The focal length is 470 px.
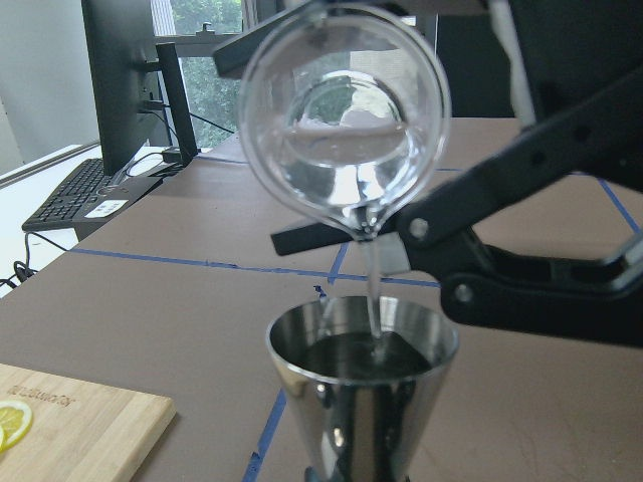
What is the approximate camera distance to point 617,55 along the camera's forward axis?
0.316 ft

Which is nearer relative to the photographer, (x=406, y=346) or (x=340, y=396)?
(x=340, y=396)

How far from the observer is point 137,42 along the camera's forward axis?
98.9 cm

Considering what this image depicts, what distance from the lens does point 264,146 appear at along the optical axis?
0.121m

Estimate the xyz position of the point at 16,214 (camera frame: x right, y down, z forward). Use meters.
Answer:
(-0.703, -0.068, 1.072)

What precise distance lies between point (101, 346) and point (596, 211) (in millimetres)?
708

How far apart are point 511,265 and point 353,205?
1.79 inches

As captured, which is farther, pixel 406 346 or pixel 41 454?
pixel 41 454

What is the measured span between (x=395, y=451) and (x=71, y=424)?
14.35 inches

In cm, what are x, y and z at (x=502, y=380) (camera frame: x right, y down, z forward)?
(16.5, 12.4, 42.6)

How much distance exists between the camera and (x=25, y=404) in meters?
0.400

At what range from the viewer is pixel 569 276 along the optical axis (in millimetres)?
119

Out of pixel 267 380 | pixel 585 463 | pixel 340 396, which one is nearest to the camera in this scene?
pixel 340 396

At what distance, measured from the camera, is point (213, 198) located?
83.6 cm

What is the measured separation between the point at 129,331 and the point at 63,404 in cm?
11.9

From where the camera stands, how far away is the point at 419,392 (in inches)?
4.08

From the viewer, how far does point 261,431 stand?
15.36 inches

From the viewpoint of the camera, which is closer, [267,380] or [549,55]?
[549,55]

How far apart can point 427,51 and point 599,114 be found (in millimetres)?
43

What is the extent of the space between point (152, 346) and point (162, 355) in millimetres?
21

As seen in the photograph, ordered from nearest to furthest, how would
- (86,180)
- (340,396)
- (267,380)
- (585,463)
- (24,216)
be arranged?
1. (340,396)
2. (585,463)
3. (267,380)
4. (24,216)
5. (86,180)

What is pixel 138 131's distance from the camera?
1007mm

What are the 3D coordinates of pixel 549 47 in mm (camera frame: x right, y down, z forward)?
(50, -43, 102)
